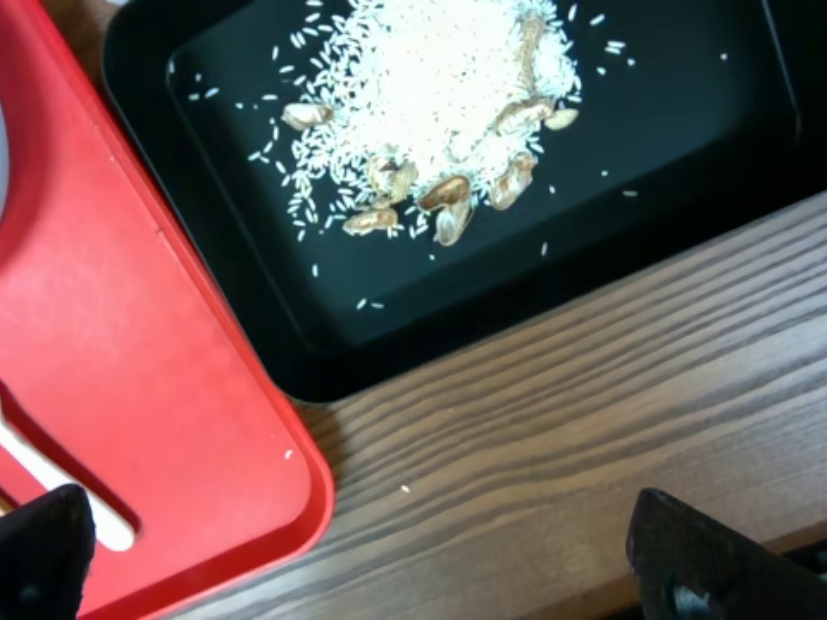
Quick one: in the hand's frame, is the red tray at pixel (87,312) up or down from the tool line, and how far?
The gripper should go 2 inches down.
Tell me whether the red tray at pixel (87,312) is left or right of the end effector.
Pretty sure it's left.
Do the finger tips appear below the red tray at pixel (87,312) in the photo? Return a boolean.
True.
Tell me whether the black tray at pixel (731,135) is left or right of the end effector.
Pretty sure it's right.
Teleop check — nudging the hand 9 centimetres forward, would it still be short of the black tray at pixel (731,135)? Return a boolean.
True
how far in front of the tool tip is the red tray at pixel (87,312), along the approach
It's 8 inches.
